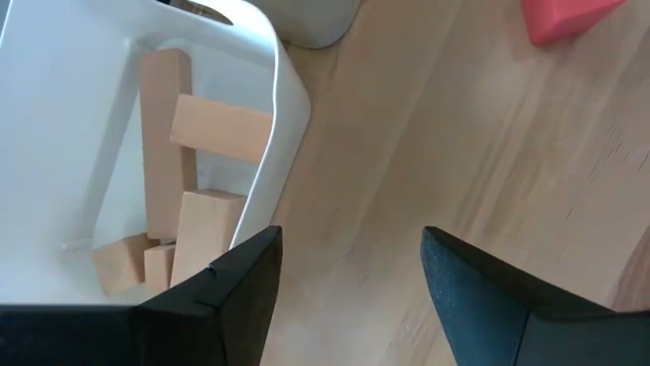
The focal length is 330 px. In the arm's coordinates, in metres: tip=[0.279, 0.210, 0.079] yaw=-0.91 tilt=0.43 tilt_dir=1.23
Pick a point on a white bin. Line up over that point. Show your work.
White bin: at (61, 121)
Spot straight below the gripper: (381, 219)
Offset right in the image ≈ -0.185 m
Offset up in the image ≈ 0.060 m
Image right, in the arm's axes = (cos(yaw), sin(yaw)) = (cos(-0.91), sin(-0.91)) = (0.614, -0.790)
Image up, in the arm's axes = (-sin(yaw), cos(yaw)) = (0.790, 0.614)
Move = offset right × image right + offset up × image up = -0.185 × (0.614, -0.790) + 0.060 × (0.790, 0.614) = (-0.066, 0.183) m
Target = tip + move = (0.279, 0.210) + (-0.066, 0.183) = (0.213, 0.393) m
Length of the move = √((-0.066)² + 0.183²) = 0.195 m
Lined up to begin with (within 0.02 m)? 0.195 ≥ 0.02, so no
